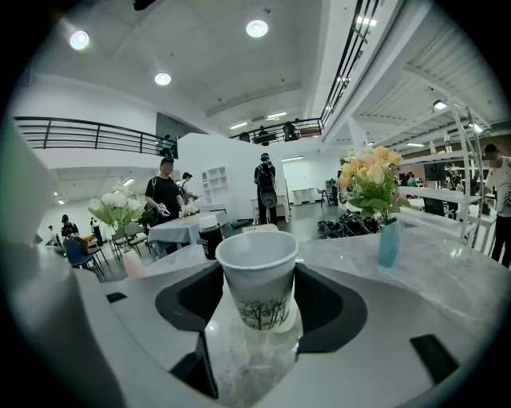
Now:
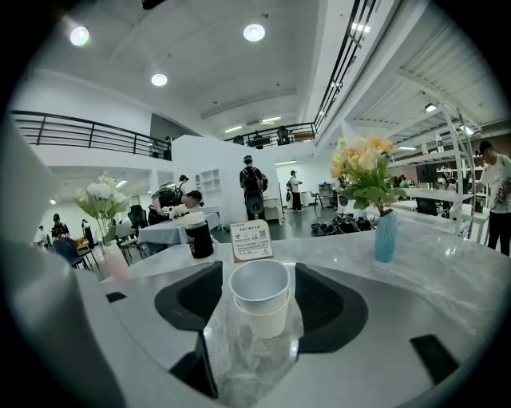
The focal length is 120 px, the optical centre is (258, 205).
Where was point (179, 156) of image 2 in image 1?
[185, 154]
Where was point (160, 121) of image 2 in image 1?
[166, 120]
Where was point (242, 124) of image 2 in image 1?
[247, 121]
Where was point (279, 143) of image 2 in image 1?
[285, 139]
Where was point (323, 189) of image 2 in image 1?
[330, 185]
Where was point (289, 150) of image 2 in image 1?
[295, 146]
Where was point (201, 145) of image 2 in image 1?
[207, 143]
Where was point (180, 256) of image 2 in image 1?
[194, 258]
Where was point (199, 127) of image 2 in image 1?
[204, 124]
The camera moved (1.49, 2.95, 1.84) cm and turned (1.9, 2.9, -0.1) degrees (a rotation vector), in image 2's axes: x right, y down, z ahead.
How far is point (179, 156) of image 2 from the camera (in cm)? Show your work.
Same point in image 1: (185, 154)
Lens distortion: too large to triangulate
Depth by eye ≈ 378.8 cm
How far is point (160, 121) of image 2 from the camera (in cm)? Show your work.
Same point in image 1: (166, 120)
Lens distortion: too large to triangulate
Depth by eye ≈ 358.1 cm
